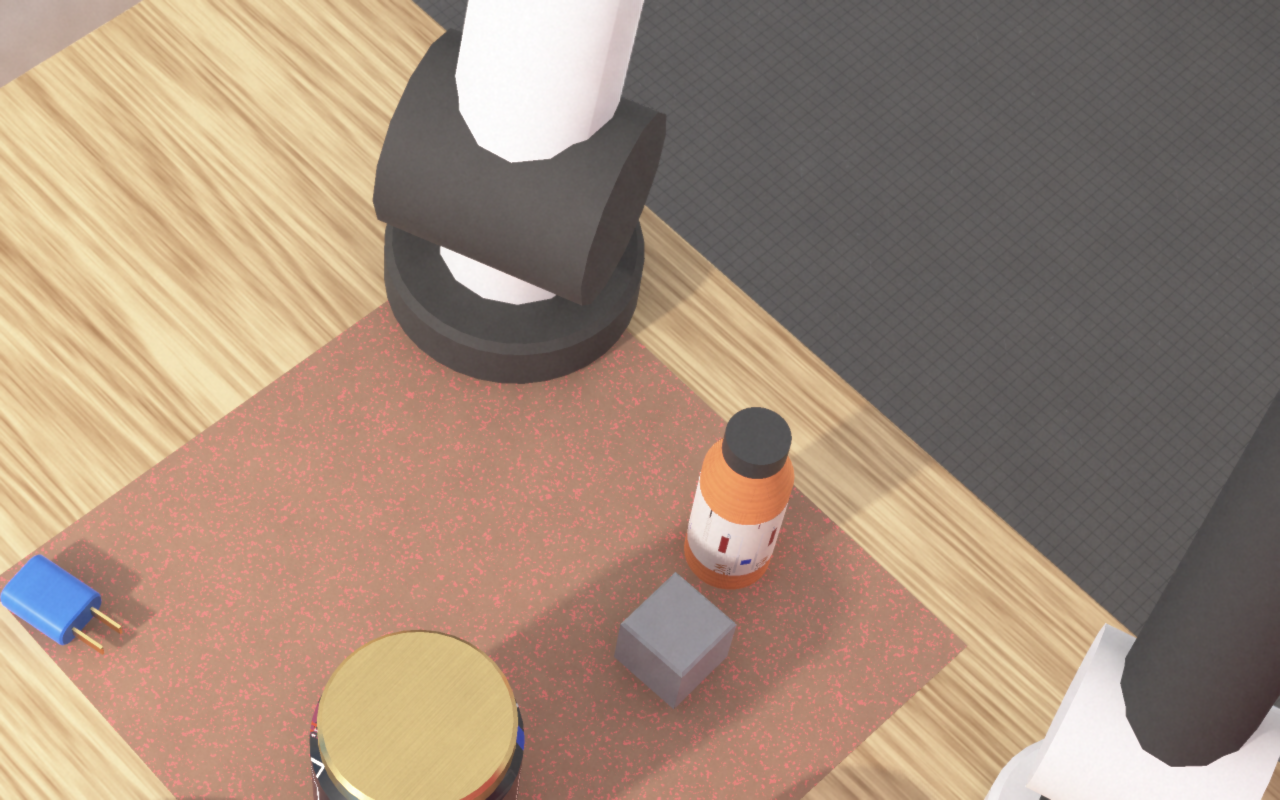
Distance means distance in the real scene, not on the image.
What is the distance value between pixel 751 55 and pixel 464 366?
4.100 feet

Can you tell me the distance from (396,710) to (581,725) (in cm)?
14.3

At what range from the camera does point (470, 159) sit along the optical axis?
3.473ft

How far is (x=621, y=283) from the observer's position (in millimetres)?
1150

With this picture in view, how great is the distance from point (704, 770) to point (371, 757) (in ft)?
0.622

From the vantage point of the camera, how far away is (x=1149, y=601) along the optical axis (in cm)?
204.6

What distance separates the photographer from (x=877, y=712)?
3.541 feet

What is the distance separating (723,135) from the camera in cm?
227.4

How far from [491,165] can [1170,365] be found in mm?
1264

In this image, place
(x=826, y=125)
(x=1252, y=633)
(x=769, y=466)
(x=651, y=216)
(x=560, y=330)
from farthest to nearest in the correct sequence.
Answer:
1. (x=826, y=125)
2. (x=651, y=216)
3. (x=560, y=330)
4. (x=769, y=466)
5. (x=1252, y=633)

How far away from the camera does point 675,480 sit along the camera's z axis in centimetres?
113.4

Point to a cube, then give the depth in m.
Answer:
(674, 640), 1.047 m

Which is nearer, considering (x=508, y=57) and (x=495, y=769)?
(x=495, y=769)

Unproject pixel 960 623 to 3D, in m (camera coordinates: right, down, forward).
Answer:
(0.155, 0.108, 1.108)

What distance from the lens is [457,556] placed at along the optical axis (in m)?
1.101

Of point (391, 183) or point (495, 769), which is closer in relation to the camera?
point (495, 769)

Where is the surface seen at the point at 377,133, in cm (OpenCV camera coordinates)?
(-14.1, -14.3, 122.9)

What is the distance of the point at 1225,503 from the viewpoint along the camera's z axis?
84.2 centimetres
